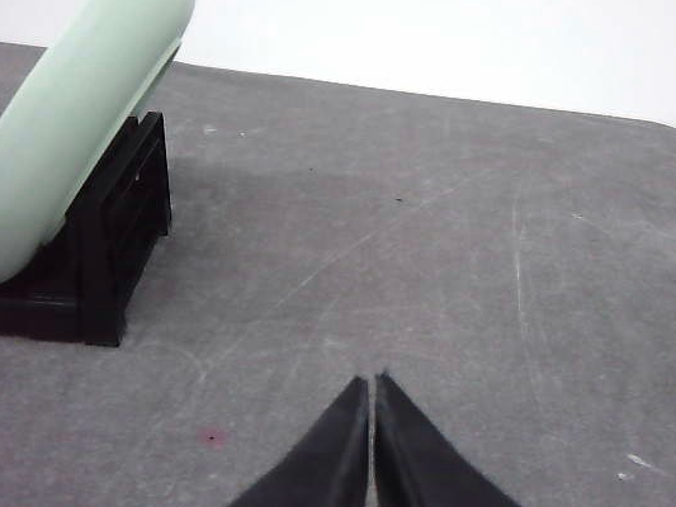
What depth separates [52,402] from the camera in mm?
259

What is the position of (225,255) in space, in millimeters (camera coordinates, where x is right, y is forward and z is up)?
(-71, 367, -1)

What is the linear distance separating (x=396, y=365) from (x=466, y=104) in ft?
1.550

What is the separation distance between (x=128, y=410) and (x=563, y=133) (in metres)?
0.551

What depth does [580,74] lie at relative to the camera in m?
0.676

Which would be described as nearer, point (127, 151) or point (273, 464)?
point (273, 464)

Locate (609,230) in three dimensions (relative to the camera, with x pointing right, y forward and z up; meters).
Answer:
(0.217, 0.449, 0.019)

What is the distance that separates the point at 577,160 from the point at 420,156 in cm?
16.9

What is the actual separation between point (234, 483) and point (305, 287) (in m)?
0.137

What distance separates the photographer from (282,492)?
0.253 feet

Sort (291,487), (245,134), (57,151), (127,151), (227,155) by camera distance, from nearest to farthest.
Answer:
(291,487) < (57,151) < (127,151) < (227,155) < (245,134)

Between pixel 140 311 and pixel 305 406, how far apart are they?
0.109 meters

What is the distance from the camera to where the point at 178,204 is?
0.415 metres

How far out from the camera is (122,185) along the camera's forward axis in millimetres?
285

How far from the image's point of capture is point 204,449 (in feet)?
0.806

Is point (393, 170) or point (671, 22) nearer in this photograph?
point (393, 170)

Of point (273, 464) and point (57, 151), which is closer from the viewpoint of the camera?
point (57, 151)

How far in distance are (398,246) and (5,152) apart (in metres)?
0.249

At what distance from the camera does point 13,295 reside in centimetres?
27.7

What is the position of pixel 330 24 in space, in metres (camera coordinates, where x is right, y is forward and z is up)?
(-0.008, 0.660, 0.261)

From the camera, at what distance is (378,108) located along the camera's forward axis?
2.096 ft

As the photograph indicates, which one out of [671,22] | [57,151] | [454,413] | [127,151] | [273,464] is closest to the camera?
[57,151]

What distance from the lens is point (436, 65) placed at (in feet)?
2.227
